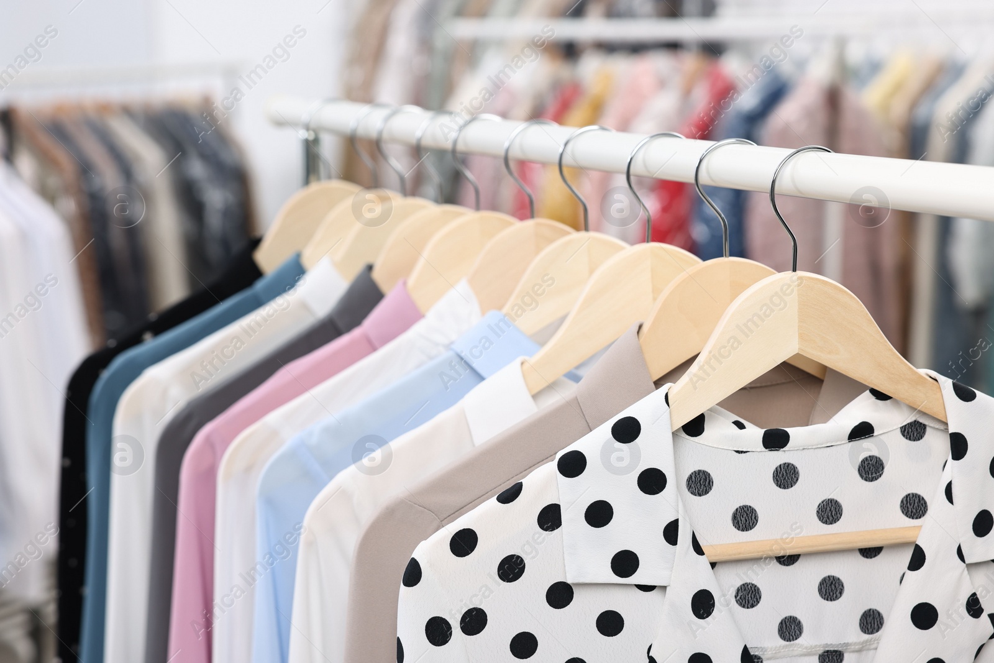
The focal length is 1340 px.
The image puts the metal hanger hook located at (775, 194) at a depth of 77.6 cm.
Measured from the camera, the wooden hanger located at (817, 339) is 77.7 cm away.
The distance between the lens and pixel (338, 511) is 81.9 cm.
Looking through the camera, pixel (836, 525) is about 78.9 cm away.
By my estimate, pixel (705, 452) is 78.3 cm from the camera.
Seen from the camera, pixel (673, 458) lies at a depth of 77.1 cm.
